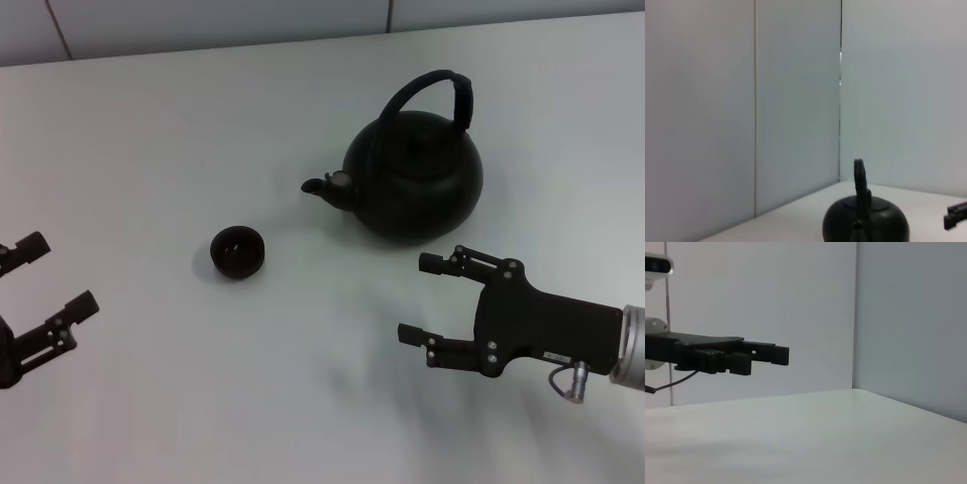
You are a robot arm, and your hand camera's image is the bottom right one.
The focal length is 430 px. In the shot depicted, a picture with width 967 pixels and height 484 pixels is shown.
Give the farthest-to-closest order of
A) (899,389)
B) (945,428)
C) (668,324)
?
(899,389), (668,324), (945,428)

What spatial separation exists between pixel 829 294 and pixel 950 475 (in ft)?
1.721

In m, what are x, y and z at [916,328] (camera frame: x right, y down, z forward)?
(0.210, -0.066, 0.803)

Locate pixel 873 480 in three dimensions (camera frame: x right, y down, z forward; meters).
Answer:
(0.075, 0.131, 0.476)

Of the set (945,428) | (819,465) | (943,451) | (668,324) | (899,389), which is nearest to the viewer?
(819,465)

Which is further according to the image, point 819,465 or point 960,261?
point 960,261

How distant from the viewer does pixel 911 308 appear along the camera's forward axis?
31.86 inches

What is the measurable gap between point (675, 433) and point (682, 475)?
6.74 inches

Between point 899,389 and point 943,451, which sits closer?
point 943,451

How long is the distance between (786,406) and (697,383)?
0.174 meters

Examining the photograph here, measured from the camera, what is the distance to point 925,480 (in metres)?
0.479

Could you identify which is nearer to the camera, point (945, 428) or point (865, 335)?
point (945, 428)

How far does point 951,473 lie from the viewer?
0.498 meters

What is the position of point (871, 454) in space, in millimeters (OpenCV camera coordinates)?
(86, 119, 558)

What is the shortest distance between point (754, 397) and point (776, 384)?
53 mm

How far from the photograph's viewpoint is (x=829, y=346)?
941mm

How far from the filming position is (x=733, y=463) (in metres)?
0.525

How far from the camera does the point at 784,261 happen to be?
2.820 feet

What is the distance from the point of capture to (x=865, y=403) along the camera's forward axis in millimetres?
847

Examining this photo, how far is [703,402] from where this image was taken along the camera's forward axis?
0.832 metres

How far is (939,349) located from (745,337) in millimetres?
371

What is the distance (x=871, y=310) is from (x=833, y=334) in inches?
3.88

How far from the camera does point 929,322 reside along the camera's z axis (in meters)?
0.772
